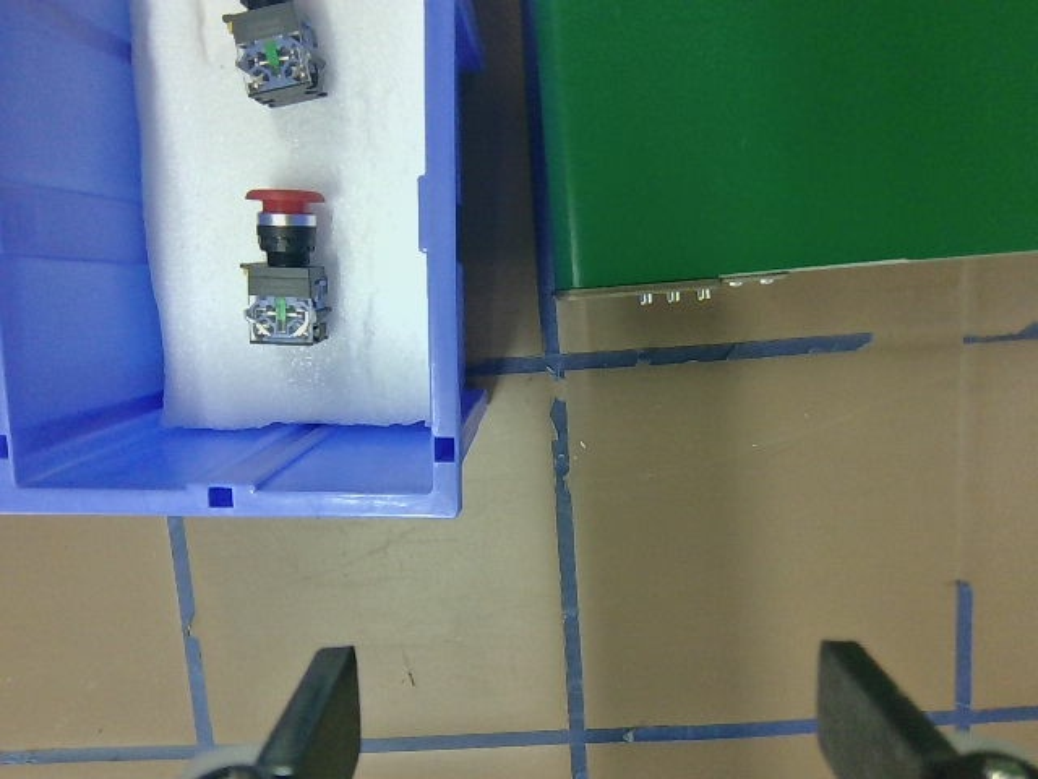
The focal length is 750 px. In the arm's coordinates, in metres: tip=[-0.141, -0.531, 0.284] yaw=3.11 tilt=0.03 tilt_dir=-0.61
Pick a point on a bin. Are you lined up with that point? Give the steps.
Bin: pixel (446, 242)
Spot straight below the gripper: (559, 440)
Gap right in the picture ~ -0.045 m
Gap up in the picture ~ 0.104 m
Picture right, in the arm's axes = (cos(yaw), sin(yaw)) = (cos(3.11), sin(3.11)) = (-1.000, 0.032)
Picture up, in the arm's axes = (-sin(yaw), cos(yaw)) = (-0.032, -1.000)
Move = gap right * picture right + gap up * picture up = -0.045 * (-1.000, 0.032) + 0.104 * (-0.032, -1.000) = (0.042, -0.105) m
Goal = tip + move = (-0.141, -0.531) + (0.042, -0.105) = (-0.099, -0.636) m
Length of the move = sqrt(0.042**2 + (-0.105)**2) = 0.113 m
Lined up (within 0.02 m)? 0.113 >= 0.02, so no
